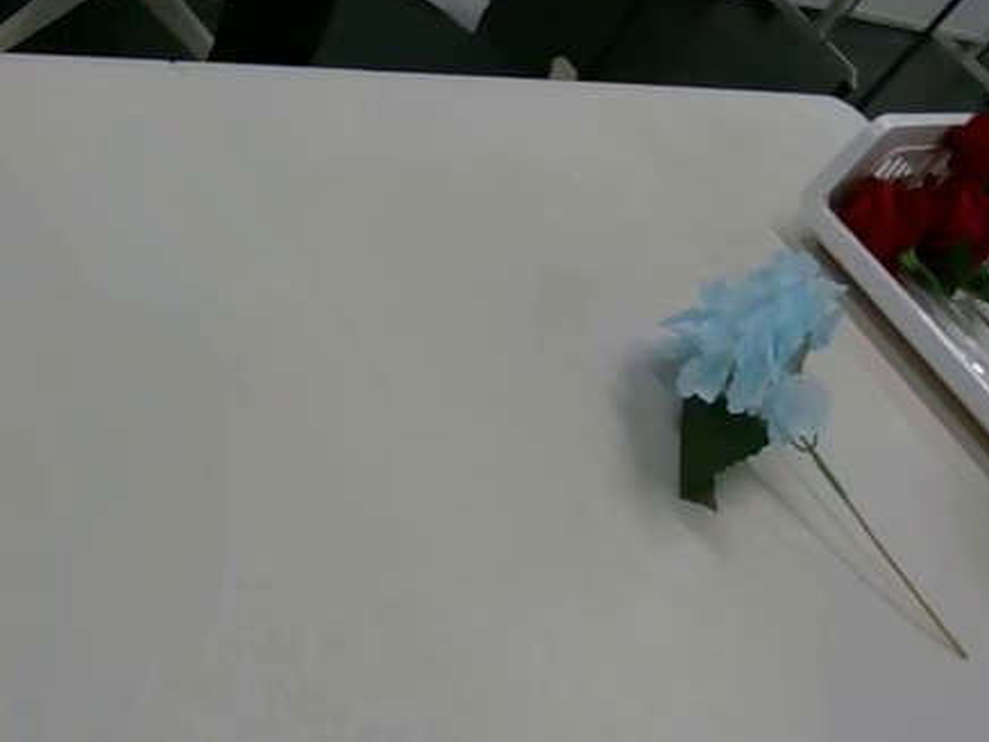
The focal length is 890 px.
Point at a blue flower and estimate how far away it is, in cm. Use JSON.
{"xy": [758, 346], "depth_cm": 48.6}
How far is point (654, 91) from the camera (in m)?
0.840
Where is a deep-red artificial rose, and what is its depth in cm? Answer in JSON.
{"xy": [969, 214], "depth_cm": 77.9}
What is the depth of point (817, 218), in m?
0.775
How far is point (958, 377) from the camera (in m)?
0.736
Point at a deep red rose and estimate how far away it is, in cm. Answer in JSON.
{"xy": [985, 148], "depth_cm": 83.3}
